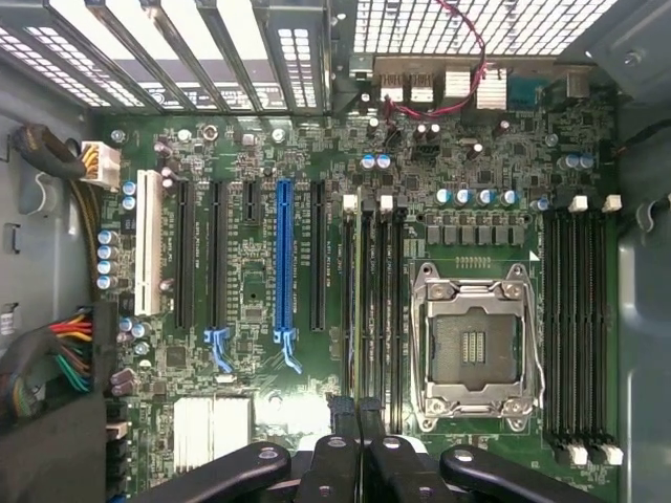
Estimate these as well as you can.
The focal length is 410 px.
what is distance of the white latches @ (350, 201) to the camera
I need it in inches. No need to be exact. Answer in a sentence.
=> It's about 9 in away.
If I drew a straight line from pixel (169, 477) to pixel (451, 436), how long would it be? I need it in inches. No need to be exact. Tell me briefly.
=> About 7 in.
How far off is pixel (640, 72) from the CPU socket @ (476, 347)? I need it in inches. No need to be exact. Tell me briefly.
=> Straight line: 7 in.
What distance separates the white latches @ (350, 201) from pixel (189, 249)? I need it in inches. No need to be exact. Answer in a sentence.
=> My estimate is 4 in.
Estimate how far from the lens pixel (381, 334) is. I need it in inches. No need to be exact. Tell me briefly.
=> Close to 10 in.
